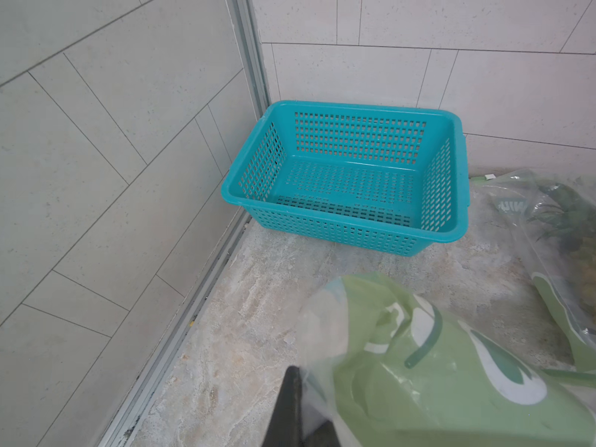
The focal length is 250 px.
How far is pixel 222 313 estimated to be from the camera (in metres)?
0.383

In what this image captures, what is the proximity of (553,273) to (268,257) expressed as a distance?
1.385 ft

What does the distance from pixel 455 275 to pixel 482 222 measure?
109 millimetres

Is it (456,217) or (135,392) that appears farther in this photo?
(135,392)

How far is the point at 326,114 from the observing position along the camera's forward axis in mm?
489

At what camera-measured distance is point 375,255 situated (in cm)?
40.0

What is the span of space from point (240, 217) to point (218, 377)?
26.5 centimetres

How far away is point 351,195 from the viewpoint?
0.483 meters

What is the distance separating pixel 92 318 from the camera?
310mm

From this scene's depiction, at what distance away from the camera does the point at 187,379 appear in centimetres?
34.0

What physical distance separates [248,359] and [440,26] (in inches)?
20.67

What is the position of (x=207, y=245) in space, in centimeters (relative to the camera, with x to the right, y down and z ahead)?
(-17.0, 4.1, 47.4)

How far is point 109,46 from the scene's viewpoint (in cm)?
26.8

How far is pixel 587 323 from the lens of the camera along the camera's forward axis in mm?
277

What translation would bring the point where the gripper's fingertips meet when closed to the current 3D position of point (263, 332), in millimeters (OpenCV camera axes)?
(-53, 94, 264)

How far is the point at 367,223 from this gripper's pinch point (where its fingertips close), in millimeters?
250

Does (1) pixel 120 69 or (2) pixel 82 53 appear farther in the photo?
(1) pixel 120 69

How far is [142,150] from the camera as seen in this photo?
0.322m

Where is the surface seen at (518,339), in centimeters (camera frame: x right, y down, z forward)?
(28.3, 14.0, 30.6)

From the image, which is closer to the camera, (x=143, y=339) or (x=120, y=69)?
(x=120, y=69)

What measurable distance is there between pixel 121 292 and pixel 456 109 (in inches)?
23.08

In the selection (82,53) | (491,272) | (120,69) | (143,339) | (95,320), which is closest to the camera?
(82,53)

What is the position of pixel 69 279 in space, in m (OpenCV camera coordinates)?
(-0.250, 0.058, 0.277)

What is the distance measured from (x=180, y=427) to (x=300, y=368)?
330 millimetres

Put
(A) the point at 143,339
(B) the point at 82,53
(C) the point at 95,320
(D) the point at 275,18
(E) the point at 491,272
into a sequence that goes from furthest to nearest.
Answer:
(D) the point at 275,18
(A) the point at 143,339
(E) the point at 491,272
(C) the point at 95,320
(B) the point at 82,53

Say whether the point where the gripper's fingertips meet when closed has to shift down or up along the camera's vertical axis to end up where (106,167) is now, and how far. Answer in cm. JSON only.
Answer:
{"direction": "up", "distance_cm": 11.3}

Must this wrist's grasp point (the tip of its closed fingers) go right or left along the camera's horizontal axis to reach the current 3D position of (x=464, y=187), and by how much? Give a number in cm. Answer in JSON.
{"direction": "right", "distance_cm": 22.1}
